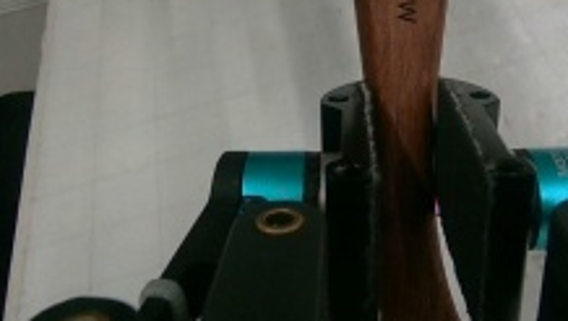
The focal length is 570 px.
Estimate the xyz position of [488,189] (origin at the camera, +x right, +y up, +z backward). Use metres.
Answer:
(0.028, -0.004, -0.075)

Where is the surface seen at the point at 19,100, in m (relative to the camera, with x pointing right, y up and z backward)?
(-0.166, 0.039, -0.375)

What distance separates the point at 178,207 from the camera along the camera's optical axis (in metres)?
0.196

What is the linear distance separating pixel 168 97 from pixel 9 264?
0.140 metres

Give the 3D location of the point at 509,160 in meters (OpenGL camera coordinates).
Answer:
(0.031, 0.000, -0.076)

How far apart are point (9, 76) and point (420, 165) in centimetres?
131.0

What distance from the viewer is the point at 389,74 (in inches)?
3.73

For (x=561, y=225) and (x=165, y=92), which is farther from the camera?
(x=165, y=92)

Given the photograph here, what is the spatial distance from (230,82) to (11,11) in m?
1.336

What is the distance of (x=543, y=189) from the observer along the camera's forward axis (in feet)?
0.250

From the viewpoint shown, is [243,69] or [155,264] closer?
[155,264]

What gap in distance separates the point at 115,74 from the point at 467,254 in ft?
0.618

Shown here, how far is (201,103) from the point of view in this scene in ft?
0.714

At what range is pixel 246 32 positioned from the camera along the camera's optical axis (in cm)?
23.2

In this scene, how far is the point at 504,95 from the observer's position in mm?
186

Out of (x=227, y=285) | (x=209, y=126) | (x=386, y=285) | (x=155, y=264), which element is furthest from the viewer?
(x=209, y=126)

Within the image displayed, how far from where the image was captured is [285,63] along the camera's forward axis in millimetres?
218

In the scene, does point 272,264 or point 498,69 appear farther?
point 498,69

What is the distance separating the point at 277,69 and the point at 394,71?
0.414ft

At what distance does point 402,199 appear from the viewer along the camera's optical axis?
0.098 metres

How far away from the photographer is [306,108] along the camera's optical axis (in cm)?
20.4

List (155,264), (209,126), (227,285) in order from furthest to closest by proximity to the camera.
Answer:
1. (209,126)
2. (155,264)
3. (227,285)

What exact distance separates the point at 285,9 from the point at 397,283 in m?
0.162
